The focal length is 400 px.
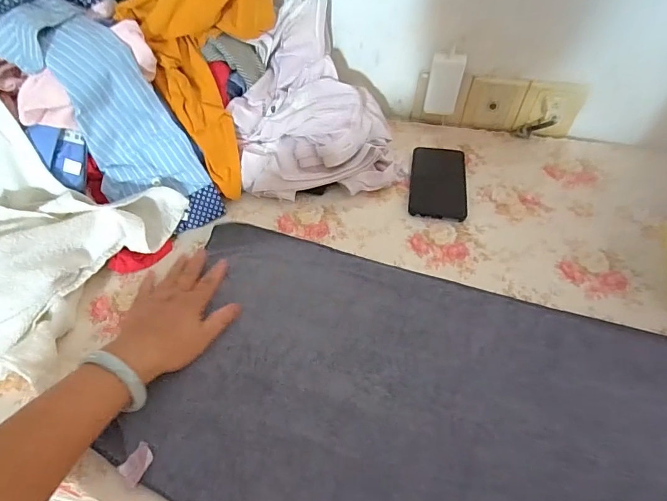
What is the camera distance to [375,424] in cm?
38.6

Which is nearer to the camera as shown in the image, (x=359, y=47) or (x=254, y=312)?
(x=254, y=312)

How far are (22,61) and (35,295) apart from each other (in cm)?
27.1

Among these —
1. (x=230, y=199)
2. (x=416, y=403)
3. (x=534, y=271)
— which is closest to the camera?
(x=416, y=403)

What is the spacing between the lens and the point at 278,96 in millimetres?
639

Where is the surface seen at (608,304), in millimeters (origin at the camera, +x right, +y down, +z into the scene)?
(311, 64, 501)

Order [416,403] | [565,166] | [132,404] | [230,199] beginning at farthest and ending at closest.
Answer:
[565,166], [230,199], [416,403], [132,404]

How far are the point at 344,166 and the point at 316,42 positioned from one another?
199 millimetres

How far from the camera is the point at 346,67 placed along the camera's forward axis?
2.433ft

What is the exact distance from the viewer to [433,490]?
0.351 meters

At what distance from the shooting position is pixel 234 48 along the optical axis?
61.7 centimetres

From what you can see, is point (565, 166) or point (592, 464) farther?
point (565, 166)

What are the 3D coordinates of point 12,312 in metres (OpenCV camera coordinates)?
(-0.355, 0.068, 0.405)

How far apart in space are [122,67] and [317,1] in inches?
12.45

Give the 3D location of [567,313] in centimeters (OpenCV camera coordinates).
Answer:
(26.3, 7.5, 49.1)

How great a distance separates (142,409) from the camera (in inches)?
14.66

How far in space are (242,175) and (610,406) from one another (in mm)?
515

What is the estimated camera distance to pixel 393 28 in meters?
0.688

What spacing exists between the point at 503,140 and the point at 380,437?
1.828 ft

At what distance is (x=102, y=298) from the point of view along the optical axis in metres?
0.471

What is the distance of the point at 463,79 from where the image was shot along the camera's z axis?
0.706m

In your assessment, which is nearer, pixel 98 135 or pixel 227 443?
pixel 227 443

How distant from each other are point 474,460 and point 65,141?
57.3 cm
